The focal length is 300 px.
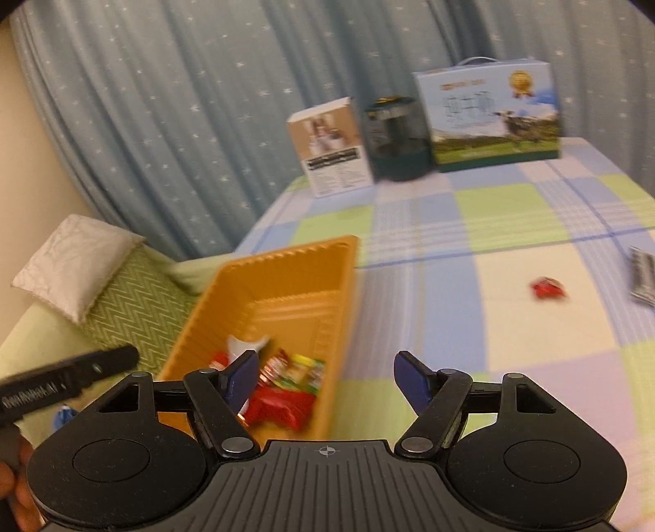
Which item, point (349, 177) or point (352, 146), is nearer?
point (352, 146)

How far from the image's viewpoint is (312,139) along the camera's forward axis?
1.892 ft

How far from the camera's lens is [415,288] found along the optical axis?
1.197 feet

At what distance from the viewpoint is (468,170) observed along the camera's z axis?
53.8 centimetres

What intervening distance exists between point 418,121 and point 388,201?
176 mm

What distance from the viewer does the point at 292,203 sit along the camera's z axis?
694 millimetres

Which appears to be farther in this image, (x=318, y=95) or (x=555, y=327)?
(x=318, y=95)

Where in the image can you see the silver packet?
[643, 276]

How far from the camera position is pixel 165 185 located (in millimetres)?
1027

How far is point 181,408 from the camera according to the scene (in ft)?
0.268

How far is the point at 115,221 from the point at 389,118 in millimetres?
1253

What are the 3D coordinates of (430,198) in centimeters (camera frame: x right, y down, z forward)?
(18.3, -14.9, 50.3)

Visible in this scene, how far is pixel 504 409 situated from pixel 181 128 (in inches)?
43.69

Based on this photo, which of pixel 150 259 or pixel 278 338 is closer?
pixel 278 338

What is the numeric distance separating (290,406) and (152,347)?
36.06 inches

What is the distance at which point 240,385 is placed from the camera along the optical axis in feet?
0.353

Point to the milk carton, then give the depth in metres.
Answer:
[487,115], 0.455 metres

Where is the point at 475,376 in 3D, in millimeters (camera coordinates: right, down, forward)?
(138, 86, 251)

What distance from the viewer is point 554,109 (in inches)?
15.51
